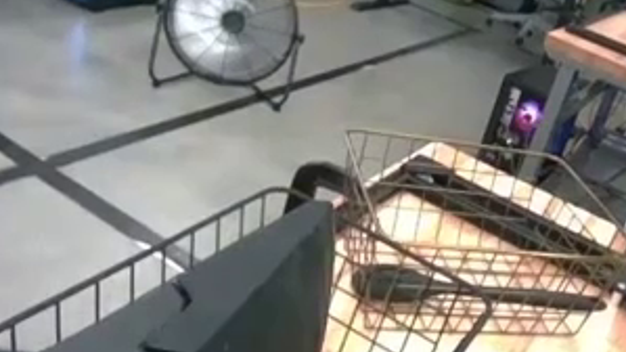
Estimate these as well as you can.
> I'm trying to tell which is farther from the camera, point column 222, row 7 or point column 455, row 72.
point column 455, row 72
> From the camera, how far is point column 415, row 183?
0.92 m
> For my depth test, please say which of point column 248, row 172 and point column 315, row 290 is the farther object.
point column 248, row 172
